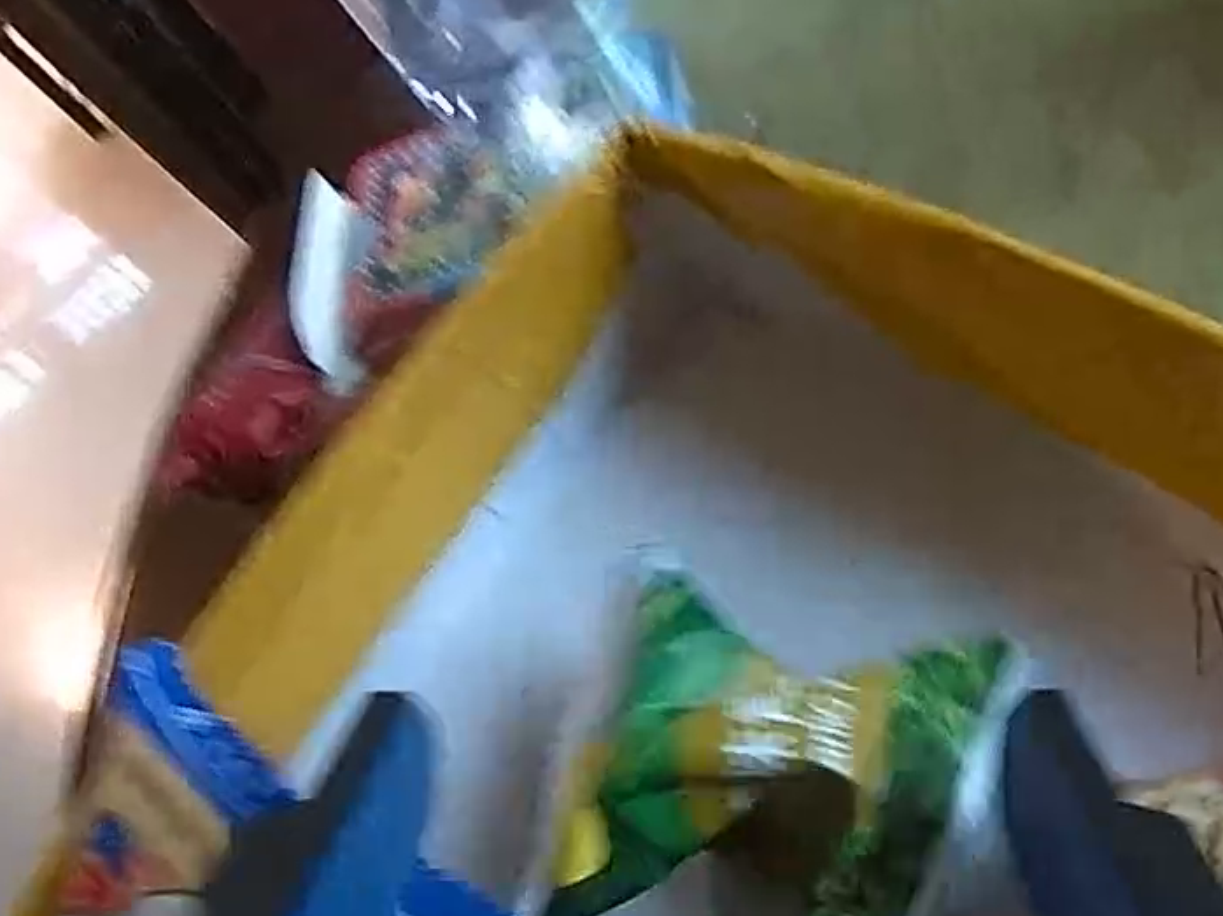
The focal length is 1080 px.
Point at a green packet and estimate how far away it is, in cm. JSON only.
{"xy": [831, 783], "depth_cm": 11.5}
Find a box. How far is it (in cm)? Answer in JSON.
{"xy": [880, 419], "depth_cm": 15.7}
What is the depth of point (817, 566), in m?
0.16
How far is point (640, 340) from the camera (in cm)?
17.3
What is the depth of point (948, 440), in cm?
15.2
